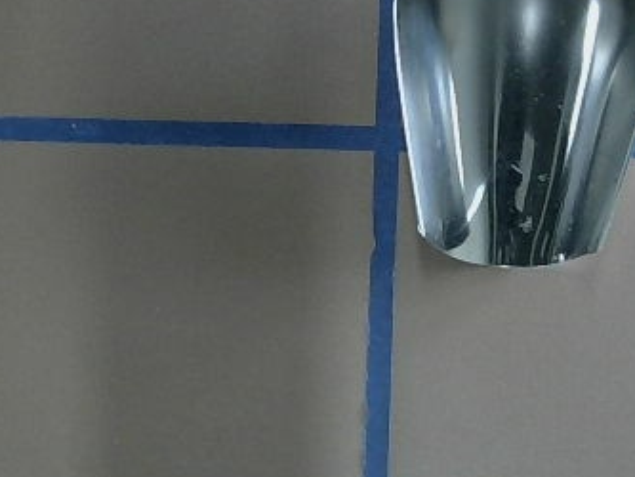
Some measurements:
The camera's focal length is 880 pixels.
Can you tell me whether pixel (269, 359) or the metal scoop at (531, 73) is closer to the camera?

In the comparison between pixel (269, 359) and the metal scoop at (531, 73), the closer to the camera is the metal scoop at (531, 73).

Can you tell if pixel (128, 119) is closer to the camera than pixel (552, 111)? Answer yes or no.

No.

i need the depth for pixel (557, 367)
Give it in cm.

The photo places pixel (557, 367) at a depth of 34.7 cm.

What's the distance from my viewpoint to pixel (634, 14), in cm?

Pixel (634, 14) sits 29.8 cm from the camera.

